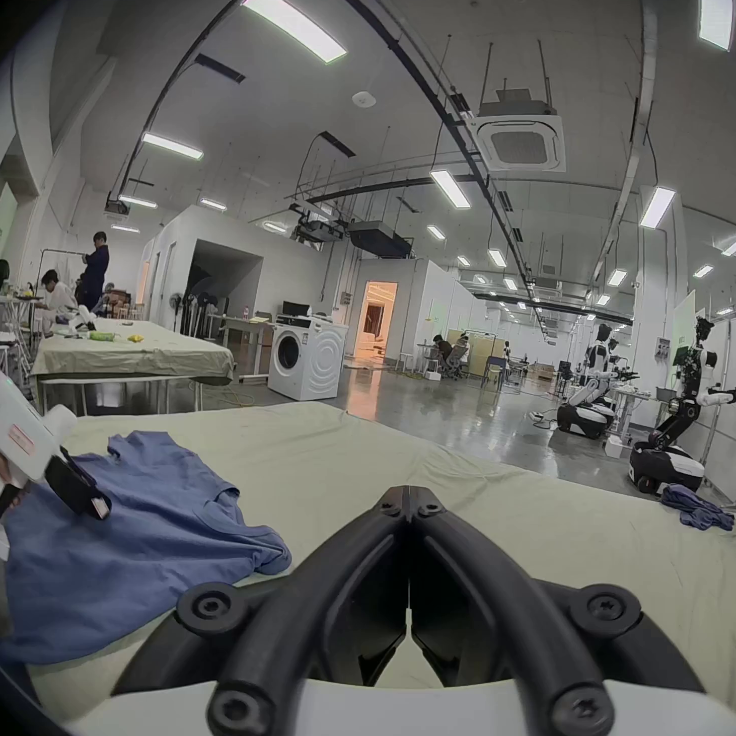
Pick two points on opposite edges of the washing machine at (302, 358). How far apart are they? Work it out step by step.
Actual size ≈ 80.4 cm
Edge pixels: (270, 354), (342, 363)
Size in pixels = √((342 - 270)² + (363 - 354)²) = 73 px
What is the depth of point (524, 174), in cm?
544.0
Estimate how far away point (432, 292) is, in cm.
742.7
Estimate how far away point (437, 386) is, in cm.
604.8
